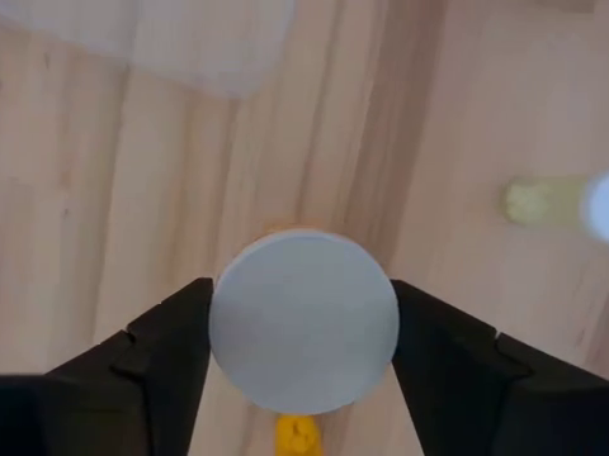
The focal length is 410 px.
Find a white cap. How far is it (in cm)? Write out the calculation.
Pixel: (303, 316)
Edges: (303, 229), (303, 413)
Size in pixels = 413 - 229 = 184 px
Actual size ≈ 4.1 cm
Distance = focal length × actual size / size in pixels = 410 × 4.1 / 184 = 9.1 cm
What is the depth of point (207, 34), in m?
0.187
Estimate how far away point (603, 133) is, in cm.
18.3
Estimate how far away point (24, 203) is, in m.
0.201
